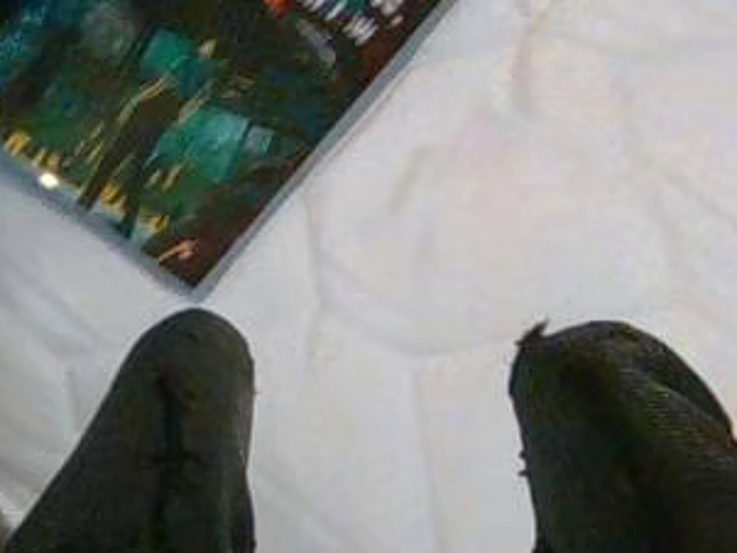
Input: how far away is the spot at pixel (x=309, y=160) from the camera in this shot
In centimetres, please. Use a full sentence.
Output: The distance from the camera to the spot at pixel (x=309, y=160) is 31.9 cm.
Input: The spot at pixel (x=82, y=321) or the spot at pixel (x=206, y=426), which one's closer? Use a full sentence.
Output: Between the spot at pixel (x=206, y=426) and the spot at pixel (x=82, y=321), the one more in the foreground is the spot at pixel (x=206, y=426).
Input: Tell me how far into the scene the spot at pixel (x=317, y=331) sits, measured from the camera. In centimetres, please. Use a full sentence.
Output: The distance from the camera to the spot at pixel (x=317, y=331) is 30.3 cm.
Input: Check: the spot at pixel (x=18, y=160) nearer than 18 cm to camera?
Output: no
